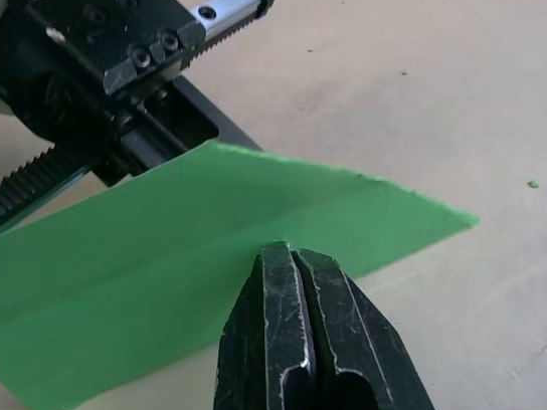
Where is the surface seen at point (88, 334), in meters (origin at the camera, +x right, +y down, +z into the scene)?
(-0.048, 0.034, 0.100)

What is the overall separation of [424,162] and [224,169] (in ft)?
0.306

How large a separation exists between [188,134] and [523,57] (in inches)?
6.03

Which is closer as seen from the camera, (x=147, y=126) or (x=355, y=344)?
(x=355, y=344)

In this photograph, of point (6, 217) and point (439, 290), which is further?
point (439, 290)

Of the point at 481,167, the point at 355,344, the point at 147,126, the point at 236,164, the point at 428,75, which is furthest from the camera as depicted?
the point at 428,75

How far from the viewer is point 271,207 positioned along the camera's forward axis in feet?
0.316

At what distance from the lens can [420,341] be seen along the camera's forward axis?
113 millimetres

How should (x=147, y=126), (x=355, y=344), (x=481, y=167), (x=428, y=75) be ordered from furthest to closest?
(x=428, y=75) → (x=481, y=167) → (x=147, y=126) → (x=355, y=344)

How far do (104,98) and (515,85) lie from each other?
16.2 centimetres

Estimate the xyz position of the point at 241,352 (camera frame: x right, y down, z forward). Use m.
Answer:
(-0.005, 0.024, 0.063)

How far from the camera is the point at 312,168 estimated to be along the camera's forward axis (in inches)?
3.66

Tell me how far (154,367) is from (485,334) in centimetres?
9.7

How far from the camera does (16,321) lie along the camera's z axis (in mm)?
93

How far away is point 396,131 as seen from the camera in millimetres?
163

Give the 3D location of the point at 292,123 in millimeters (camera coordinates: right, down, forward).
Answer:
(8, -37, 177)

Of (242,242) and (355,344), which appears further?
(242,242)

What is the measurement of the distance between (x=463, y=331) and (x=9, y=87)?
5.68 inches

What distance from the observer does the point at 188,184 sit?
8.8 centimetres

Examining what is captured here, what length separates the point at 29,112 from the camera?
0.109 m

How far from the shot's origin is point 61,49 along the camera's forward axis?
3.77 inches

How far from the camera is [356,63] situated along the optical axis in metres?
0.195

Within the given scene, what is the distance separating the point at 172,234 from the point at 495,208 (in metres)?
0.108
